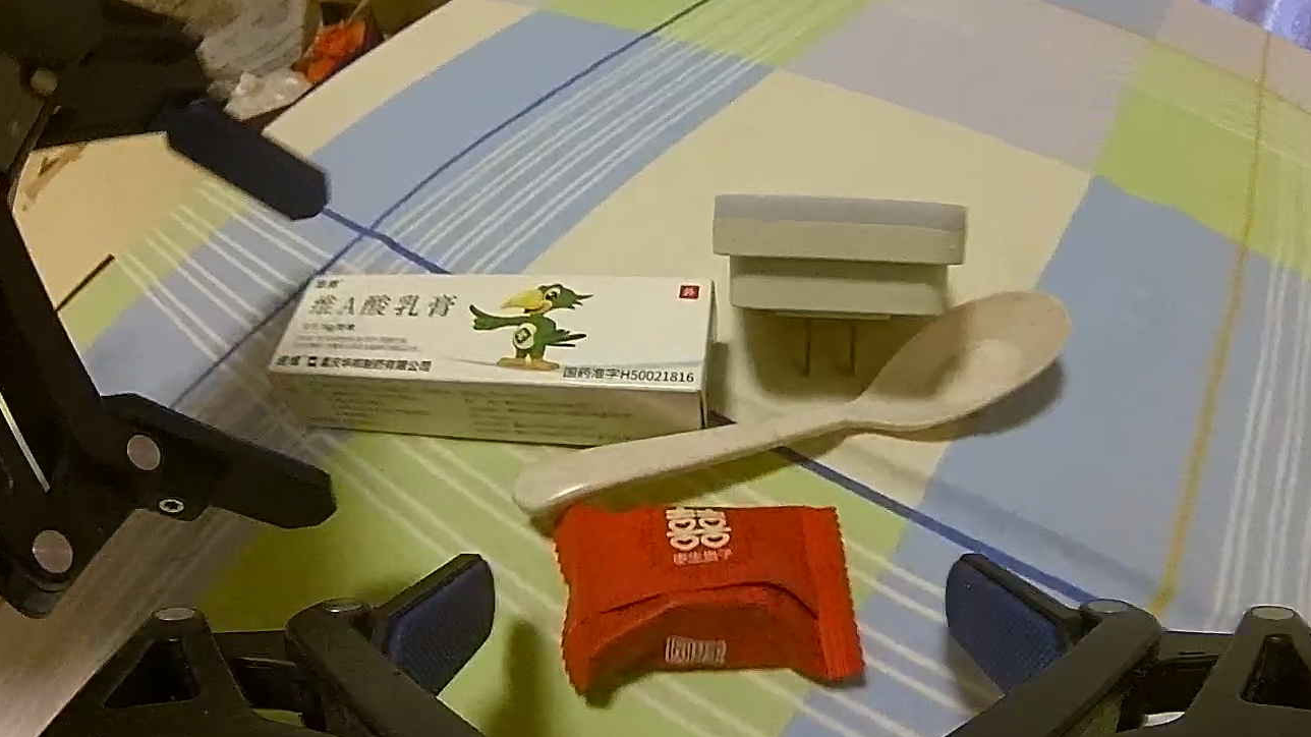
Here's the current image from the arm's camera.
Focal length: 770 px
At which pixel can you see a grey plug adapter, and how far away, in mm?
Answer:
837,265, 179 mm
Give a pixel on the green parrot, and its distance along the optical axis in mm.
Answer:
543,328, 196 mm
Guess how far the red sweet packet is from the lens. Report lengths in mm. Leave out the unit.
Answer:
155
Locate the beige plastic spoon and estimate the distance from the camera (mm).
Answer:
815,411, 202 mm
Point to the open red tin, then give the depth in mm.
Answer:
no open red tin in view
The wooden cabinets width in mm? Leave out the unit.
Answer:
not found
